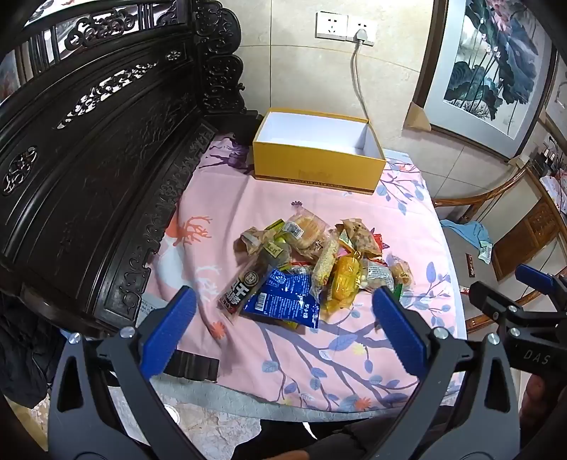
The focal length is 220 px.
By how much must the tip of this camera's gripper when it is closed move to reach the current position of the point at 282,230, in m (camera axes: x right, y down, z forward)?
(0.000, -0.025, 0.263)

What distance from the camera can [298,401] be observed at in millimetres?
262

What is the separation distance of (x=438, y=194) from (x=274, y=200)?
2.784ft

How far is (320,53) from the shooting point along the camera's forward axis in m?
0.487

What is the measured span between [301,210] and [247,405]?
370mm

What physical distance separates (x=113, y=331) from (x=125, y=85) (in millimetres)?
425

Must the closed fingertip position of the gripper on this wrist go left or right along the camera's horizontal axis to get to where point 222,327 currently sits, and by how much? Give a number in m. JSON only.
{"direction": "left", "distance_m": 0.105}

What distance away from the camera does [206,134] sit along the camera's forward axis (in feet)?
1.956

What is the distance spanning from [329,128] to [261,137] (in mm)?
230

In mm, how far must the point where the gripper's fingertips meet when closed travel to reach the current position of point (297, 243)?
259

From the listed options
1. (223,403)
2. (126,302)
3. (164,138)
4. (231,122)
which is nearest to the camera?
(223,403)

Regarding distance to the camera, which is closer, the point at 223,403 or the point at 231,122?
the point at 223,403

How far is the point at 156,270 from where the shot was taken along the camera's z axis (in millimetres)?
398

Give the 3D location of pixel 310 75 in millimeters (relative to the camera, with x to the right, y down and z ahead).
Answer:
(84, -458, 552)

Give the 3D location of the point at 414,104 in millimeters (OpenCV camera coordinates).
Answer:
(431, -396, 540)

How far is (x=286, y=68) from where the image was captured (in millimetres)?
538

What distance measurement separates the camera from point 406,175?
62.3 centimetres

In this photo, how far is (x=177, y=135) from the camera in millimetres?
484

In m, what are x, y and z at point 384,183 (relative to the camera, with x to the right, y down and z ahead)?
(0.304, -0.125, 0.594)

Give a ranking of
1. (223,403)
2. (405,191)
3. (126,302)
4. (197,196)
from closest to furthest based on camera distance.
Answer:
1. (223,403)
2. (126,302)
3. (197,196)
4. (405,191)

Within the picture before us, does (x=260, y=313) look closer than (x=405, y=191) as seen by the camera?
Yes

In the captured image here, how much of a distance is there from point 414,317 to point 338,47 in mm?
686

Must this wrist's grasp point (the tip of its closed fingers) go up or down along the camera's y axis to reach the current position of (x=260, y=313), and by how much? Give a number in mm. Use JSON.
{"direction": "down", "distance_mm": 111}

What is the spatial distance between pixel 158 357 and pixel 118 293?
0.320 m

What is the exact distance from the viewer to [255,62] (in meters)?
0.526

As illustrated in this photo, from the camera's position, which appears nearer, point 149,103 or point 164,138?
point 149,103

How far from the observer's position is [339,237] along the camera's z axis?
0.418 metres
